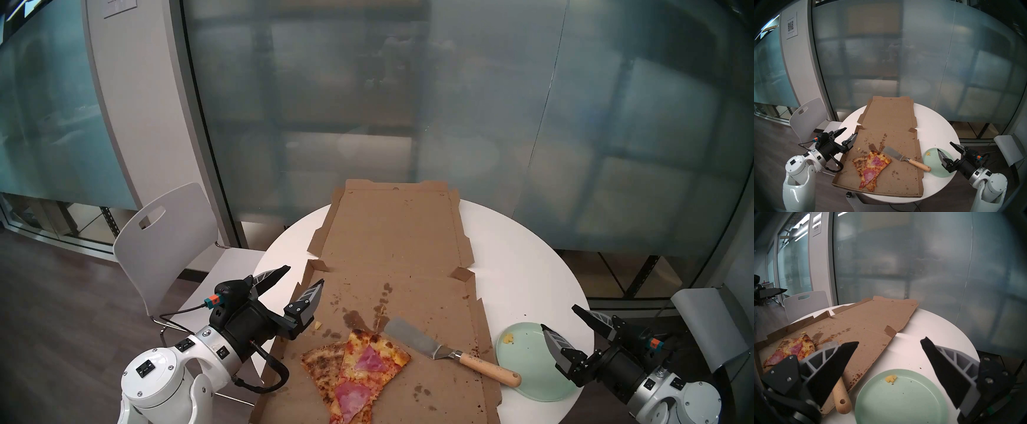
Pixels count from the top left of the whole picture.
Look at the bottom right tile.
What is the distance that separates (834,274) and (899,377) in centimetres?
135.7

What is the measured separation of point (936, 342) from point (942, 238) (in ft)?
2.309

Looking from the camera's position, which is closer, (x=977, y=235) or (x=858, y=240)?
(x=977, y=235)

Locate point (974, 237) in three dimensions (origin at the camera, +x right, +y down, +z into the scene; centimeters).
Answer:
(56.2, -51.3, 51.7)

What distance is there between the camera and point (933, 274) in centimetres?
75.3

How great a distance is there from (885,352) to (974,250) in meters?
0.821

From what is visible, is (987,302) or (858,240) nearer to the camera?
(987,302)

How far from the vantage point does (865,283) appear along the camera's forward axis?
108.1cm

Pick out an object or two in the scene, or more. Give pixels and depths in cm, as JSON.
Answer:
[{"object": "yellow crumb", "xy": [891, 378], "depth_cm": 25.0}, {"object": "plate", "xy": [902, 401], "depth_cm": 20.1}]

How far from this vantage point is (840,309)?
2.214 feet

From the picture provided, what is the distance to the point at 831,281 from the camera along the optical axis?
1208 mm

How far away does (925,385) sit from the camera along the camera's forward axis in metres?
0.229

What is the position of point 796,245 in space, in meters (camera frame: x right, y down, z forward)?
(-1.764, -1.344, 1.507)

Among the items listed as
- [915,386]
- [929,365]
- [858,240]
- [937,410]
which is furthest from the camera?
[858,240]

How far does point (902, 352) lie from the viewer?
0.351 meters

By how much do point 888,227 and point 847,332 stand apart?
35.07 inches

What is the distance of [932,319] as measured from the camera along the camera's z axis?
603 millimetres

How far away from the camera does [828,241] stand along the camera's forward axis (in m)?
1.002
